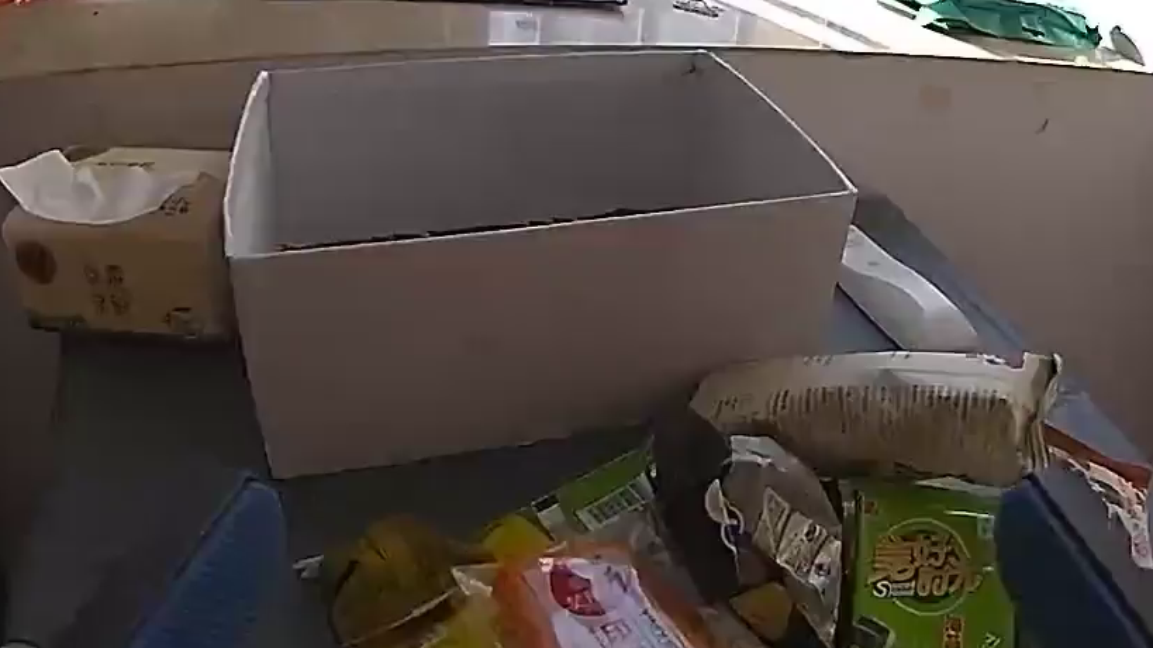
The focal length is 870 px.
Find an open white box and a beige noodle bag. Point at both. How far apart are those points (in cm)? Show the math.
Open white box: at (535, 258), depth ≈ 34.9 cm
Beige noodle bag: at (873, 413), depth ≈ 34.5 cm
Difference in the image plane ≈ 15.3 cm
Depth difference = 34.9 - 34.5 = 0.4 cm
Total distance = sqrt(difference in the image plane^2 + depth difference^2) = sqrt(15.3^2 + 0.4^2) = 15.3 cm
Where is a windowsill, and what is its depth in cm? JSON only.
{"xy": [437, 40], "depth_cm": 54.3}
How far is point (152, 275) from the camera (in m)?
0.401
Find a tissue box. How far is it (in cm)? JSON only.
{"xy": [113, 251], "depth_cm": 39.0}
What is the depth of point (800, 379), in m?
0.372
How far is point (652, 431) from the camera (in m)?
0.423
